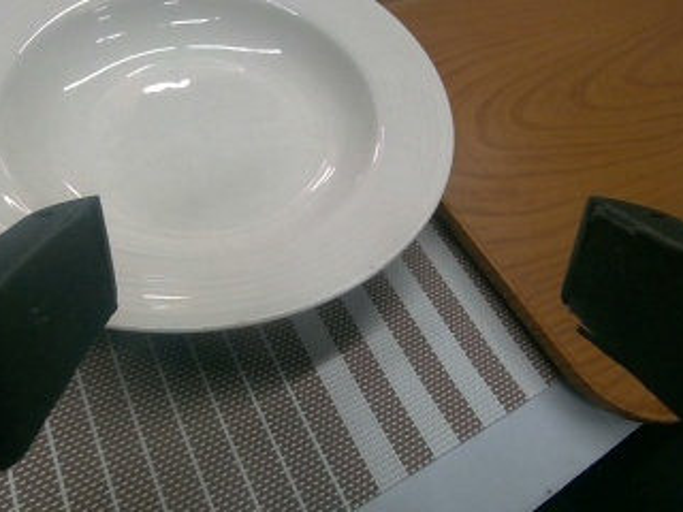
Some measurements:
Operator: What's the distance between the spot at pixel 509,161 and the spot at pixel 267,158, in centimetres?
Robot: It's about 12.1 cm.
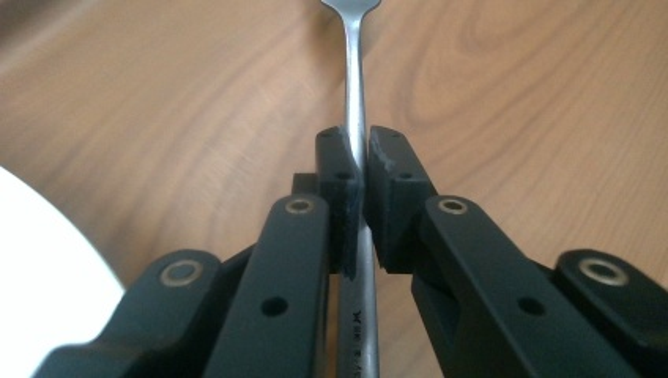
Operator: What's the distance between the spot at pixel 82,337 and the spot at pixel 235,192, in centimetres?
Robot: It's about 5.8 cm.
